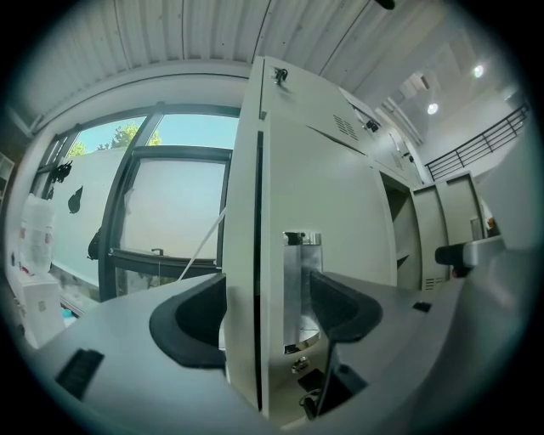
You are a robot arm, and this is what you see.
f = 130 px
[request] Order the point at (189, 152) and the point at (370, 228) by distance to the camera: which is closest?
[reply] point at (370, 228)
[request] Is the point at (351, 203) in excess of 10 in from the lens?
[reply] No
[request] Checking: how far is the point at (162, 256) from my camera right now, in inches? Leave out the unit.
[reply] 24.9
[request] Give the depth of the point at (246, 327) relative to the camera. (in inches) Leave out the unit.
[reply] 3.9
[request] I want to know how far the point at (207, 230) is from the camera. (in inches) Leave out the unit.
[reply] 31.5
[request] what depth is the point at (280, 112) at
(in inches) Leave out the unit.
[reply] 7.3
